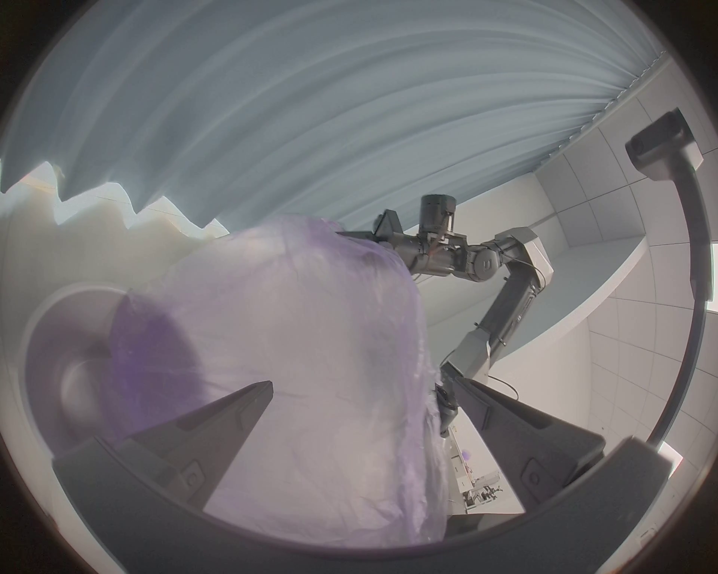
What distance separates pixel <535, 266> from the camera?
a) 18.4 in
b) 7.0 in
c) 11.3 in
d) 4.3 in
c
Which one is less deep in the scene, pixel <439, 313> or pixel <331, 127>?
a) pixel <331, 127>
b) pixel <439, 313>
a
Which has more distance from the camera: pixel <445, 161> or pixel <450, 314>?
a) pixel <450, 314>
b) pixel <445, 161>
a
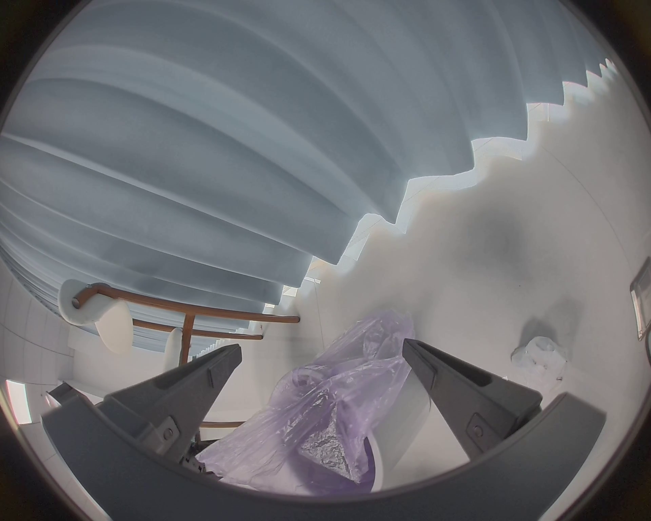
What distance separates pixel <284, 117> from the camera?
a) 4.5 in
b) 2.6 in
c) 7.9 in
d) 13.6 in
c
Which one is less deep in the scene, pixel <282, 188> or pixel <435, 125>?
a) pixel <282, 188>
b) pixel <435, 125>
b
Which has more distance from the camera: pixel <216, 326> or pixel <349, 132>?
a) pixel <216, 326>
b) pixel <349, 132>
a
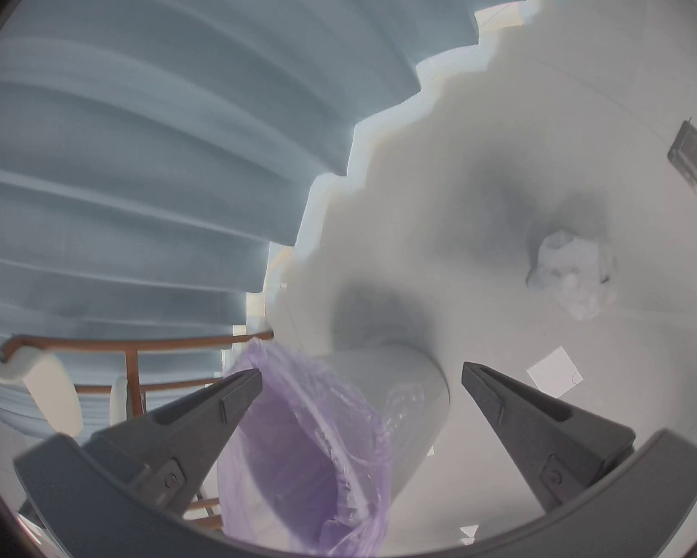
What distance separates pixel <383, 111> from the camera?
a) 59.6 in
b) 29.9 in
c) 15.0 in
c
Which one is less deep in the scene, pixel <229, 155> or pixel <545, 280>?
a) pixel <229, 155>
b) pixel <545, 280>
b
Which has more distance from the camera: pixel <449, 408> or pixel <339, 265>?
a) pixel <339, 265>
b) pixel <449, 408>
a
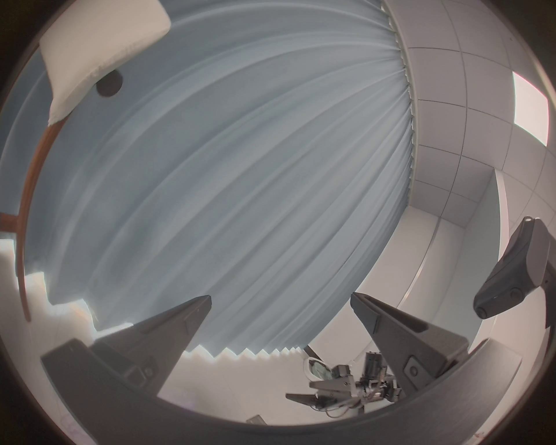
What distance separates pixel <370, 123> from the camera?
a) 42.9 in
b) 25.0 in
b
Which one is less deep in the scene, pixel <242, 140> or pixel <401, 225>?
a) pixel <242, 140>
b) pixel <401, 225>
a
Which has more distance from the camera: pixel <345, 184> or pixel <270, 92>?
a) pixel <270, 92>
b) pixel <345, 184>
b
